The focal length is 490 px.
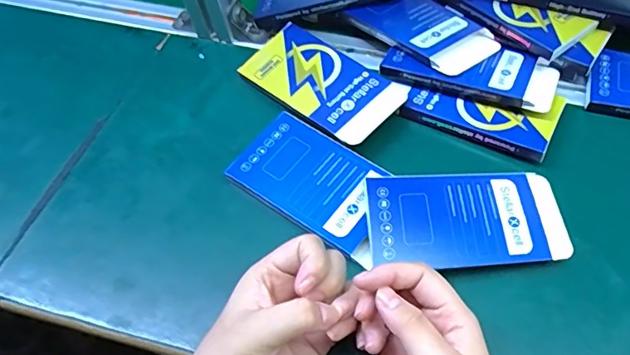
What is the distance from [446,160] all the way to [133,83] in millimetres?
315

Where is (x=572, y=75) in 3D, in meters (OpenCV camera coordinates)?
(0.248, -0.098, 0.442)

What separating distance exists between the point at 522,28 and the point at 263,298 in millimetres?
342

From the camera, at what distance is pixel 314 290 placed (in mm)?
304

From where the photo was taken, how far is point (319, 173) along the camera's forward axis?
409 millimetres

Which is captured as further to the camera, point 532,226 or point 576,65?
point 576,65

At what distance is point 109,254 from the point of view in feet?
1.358

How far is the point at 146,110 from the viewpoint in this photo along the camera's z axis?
49.0 cm

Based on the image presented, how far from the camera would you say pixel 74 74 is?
525mm

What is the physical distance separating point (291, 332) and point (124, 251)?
195mm

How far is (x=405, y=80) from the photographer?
1.466 feet

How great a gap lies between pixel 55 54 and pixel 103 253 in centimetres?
24.3

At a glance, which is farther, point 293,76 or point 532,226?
point 293,76

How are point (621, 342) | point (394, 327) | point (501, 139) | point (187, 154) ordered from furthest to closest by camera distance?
point (187, 154) → point (501, 139) → point (621, 342) → point (394, 327)

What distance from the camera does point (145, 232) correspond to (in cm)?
41.9

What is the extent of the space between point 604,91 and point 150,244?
41.5 cm

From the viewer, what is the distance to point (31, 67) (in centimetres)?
52.8

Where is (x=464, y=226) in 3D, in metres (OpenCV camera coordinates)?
(0.114, 0.037, 0.361)

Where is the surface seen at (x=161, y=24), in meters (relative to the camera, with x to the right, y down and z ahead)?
(-0.162, -0.166, 0.559)

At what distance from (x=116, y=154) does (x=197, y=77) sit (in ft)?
0.338

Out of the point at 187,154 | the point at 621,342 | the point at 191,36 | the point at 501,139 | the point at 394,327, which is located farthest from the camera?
the point at 191,36

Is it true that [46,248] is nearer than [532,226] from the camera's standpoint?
No

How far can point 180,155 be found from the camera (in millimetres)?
454
